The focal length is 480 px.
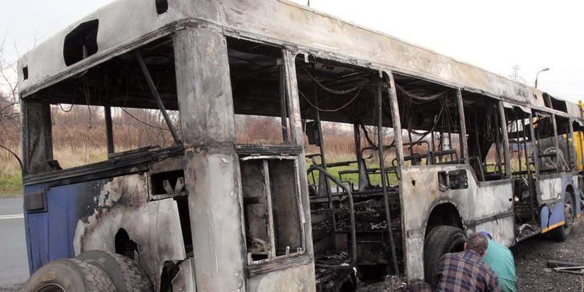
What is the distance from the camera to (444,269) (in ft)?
13.1

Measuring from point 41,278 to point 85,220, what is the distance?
589 mm

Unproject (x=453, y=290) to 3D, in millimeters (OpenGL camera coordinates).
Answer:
(1294, -1158, -3838)

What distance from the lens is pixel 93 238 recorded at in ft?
12.1

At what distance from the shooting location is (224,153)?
2.93 metres

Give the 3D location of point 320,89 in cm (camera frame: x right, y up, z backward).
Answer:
(33, 66, -569)

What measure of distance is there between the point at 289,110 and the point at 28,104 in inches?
102

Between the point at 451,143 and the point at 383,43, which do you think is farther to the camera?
the point at 451,143

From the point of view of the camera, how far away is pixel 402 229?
4477 millimetres

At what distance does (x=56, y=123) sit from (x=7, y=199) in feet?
38.5

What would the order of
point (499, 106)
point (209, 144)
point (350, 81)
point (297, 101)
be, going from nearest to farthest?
point (209, 144) → point (297, 101) → point (350, 81) → point (499, 106)

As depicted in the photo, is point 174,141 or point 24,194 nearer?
point 174,141

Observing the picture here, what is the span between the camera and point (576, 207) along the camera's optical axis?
31.2ft

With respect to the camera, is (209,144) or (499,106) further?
(499,106)

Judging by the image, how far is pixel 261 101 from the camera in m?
5.62

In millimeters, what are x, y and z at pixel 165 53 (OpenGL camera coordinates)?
(-962, 703, -3726)

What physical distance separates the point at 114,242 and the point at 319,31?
2.24 metres

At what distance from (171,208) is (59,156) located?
7.47 ft

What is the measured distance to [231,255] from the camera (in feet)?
9.39

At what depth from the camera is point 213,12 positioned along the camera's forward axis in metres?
3.03

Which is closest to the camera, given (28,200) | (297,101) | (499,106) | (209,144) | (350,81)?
(209,144)

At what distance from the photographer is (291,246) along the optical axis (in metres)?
3.34

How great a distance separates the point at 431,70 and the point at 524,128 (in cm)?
364
